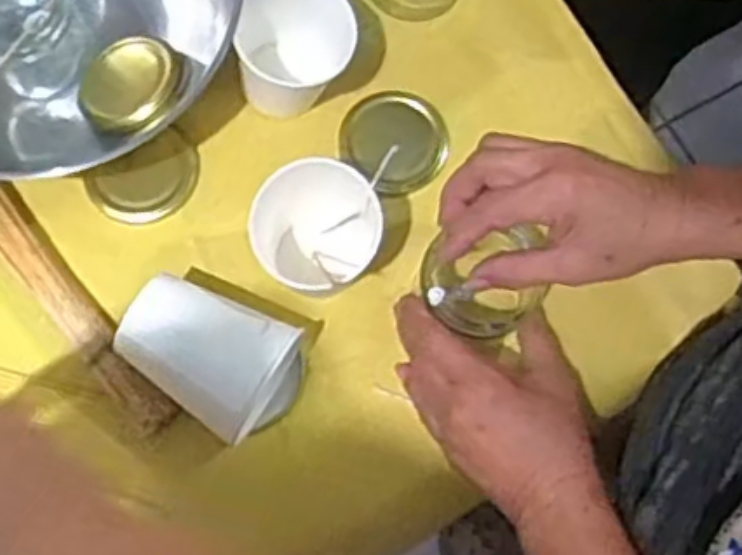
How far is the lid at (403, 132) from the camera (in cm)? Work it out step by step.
Opposite edges: (338, 143), (449, 143)
Physical span ≈ 7.3 cm
Span in the image = 449 − 338 = 111 px
Focal length ≈ 980 px
Distance = focal length × physical span ÷ span in the image = 980 × 7.3 ÷ 111 = 64.5 cm
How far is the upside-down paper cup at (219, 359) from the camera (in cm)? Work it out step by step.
Opposite edges: (118, 324), (294, 399)
Physical span ≈ 11.0 cm
Span in the image = √((294 − 118)² + (399 − 324)²) = 191 px
Distance = focal length × physical span ÷ span in the image = 980 × 11.0 ÷ 191 = 56.4 cm
